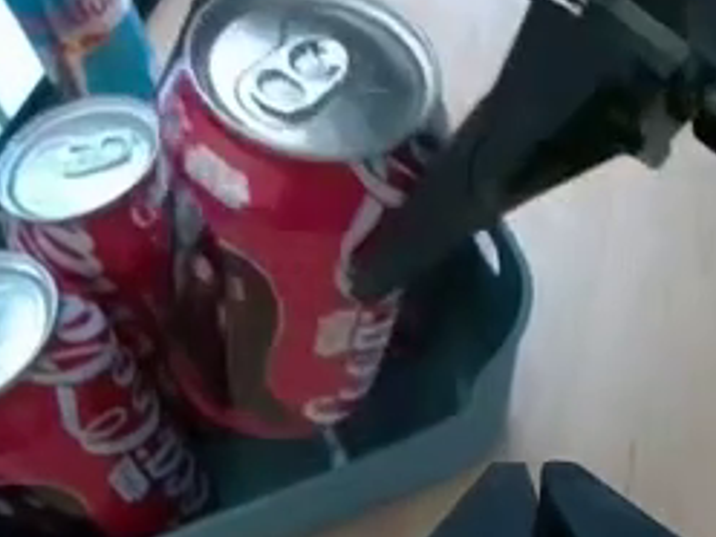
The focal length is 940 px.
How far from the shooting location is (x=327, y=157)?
196mm

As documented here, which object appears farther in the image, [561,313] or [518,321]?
[561,313]

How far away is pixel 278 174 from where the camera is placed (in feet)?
0.648

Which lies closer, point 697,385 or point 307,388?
point 307,388

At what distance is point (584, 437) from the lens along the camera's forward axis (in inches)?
13.39

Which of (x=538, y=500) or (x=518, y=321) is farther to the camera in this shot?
(x=518, y=321)

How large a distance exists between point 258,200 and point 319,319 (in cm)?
3.9

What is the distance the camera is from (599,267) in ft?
1.276

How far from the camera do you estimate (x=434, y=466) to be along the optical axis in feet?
1.067

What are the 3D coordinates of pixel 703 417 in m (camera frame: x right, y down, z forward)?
(0.128, 0.055, 0.336)

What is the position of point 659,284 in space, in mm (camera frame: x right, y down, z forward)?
(124, 7, 377)

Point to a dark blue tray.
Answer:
(451, 379)

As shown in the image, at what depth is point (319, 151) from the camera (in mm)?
196

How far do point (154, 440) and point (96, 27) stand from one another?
0.233 meters

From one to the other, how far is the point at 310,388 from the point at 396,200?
0.071m

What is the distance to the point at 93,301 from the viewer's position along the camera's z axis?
0.959 ft

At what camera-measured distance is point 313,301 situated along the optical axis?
8.75 inches

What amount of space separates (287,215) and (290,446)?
0.161 meters

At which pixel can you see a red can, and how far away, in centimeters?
(298, 203), 20.1 centimeters
